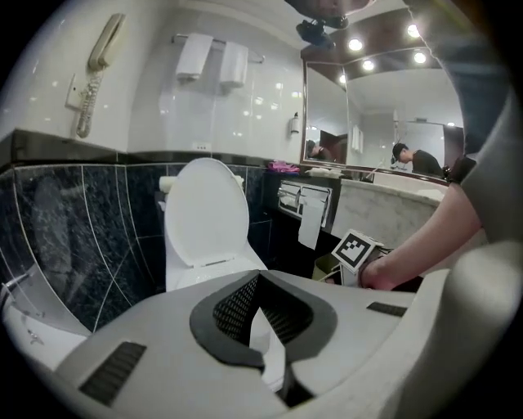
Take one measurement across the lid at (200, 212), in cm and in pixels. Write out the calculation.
True size ≈ 35.0 cm
Endpoints: (165, 220), (246, 202)
Size in the image = sqrt((246 - 165)^2 + (220 - 202)^2) = 83 px
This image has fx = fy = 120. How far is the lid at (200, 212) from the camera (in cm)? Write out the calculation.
Depth = focal length * true size / size in the image = 120 * 35.0 / 83 = 50.6 cm
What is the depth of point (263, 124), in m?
0.74
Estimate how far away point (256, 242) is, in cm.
97.8
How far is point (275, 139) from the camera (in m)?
0.82
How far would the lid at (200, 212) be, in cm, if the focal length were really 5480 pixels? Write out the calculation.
Depth = focal length * true size / size in the image = 5480 * 35.0 / 83 = 2310.8 cm
